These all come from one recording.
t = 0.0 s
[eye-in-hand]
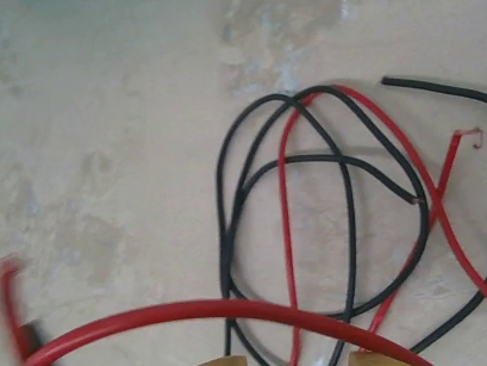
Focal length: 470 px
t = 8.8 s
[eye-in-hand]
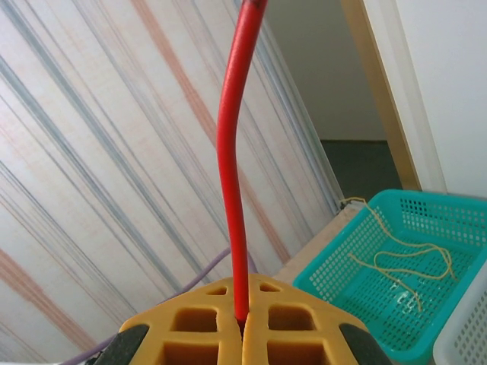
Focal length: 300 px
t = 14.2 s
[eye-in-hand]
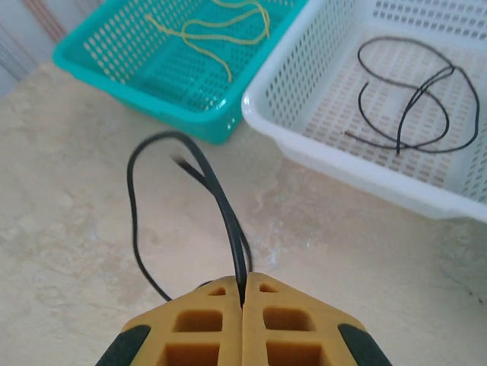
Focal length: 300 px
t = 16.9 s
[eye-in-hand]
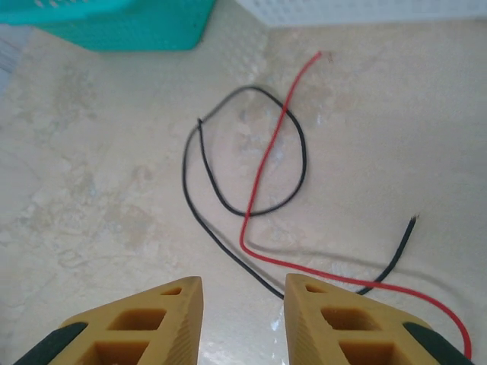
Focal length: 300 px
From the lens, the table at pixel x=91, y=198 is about 0.340 meters away.
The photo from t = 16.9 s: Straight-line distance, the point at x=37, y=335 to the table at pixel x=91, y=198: 0.156 meters.
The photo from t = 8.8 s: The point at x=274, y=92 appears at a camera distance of 0.826 meters.
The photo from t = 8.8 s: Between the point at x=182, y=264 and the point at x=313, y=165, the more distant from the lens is the point at x=313, y=165.
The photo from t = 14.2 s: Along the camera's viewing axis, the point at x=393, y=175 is 0.239 meters out.
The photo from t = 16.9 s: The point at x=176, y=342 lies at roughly 0.063 meters from the camera.
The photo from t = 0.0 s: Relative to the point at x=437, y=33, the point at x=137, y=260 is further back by 0.091 meters.
